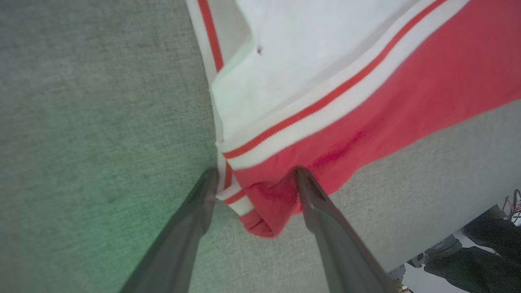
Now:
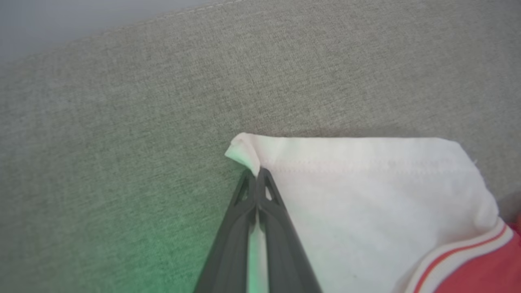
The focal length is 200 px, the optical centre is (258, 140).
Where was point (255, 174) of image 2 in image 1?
moved
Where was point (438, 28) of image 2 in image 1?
out of view
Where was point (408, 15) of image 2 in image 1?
out of view
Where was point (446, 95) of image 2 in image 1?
out of view
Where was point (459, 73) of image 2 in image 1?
out of view
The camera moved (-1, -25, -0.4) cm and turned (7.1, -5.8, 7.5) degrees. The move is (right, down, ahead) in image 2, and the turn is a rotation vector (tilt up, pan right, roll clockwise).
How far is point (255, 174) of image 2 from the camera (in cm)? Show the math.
Match in image 1: it moved, so can't triangulate
Estimated depth ~ 9.7 cm
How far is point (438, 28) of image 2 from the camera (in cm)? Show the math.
Match in image 1: out of view, so can't triangulate
Estimated depth ~ 13.1 cm
